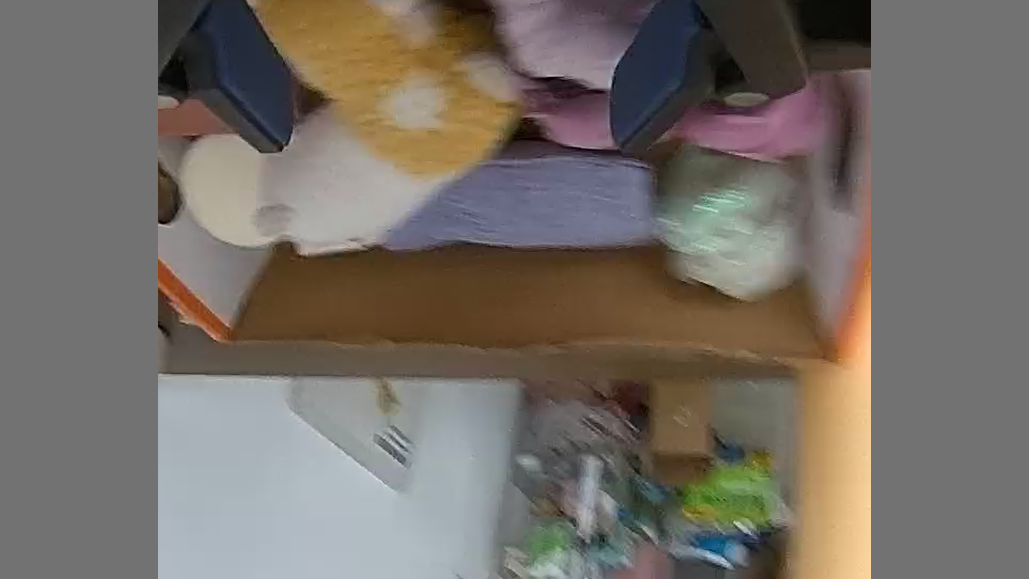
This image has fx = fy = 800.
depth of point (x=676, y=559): 277.5 cm
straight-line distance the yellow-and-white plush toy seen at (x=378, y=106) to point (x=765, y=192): 15.9 cm
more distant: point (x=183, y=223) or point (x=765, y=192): Point (x=183, y=223)
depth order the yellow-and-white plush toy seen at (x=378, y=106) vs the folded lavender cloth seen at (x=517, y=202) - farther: The folded lavender cloth
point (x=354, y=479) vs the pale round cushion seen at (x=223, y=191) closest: The pale round cushion seen at (x=223, y=191)
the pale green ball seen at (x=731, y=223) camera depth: 31.8 cm
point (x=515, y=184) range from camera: 32.8 cm
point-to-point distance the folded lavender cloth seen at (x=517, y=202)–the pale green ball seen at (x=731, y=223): 8.9 cm
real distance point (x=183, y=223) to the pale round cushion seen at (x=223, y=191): 6.1 cm
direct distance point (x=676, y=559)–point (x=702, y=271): 268.5 cm
